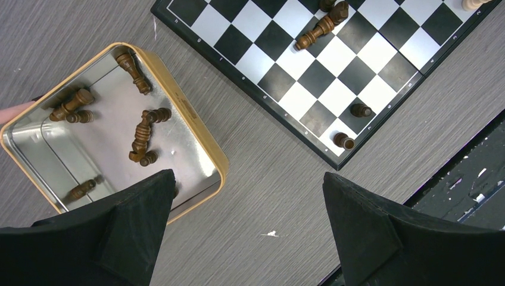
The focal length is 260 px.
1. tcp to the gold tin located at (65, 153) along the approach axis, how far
~121 millimetres
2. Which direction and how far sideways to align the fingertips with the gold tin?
237 millimetres to the left
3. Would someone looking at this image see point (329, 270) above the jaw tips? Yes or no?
no
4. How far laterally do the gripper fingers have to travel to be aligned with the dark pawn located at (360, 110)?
123 millimetres to the right
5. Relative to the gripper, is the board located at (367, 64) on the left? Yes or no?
no
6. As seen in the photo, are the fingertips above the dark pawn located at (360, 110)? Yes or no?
no
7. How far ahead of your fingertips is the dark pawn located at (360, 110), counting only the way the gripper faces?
~128 millimetres
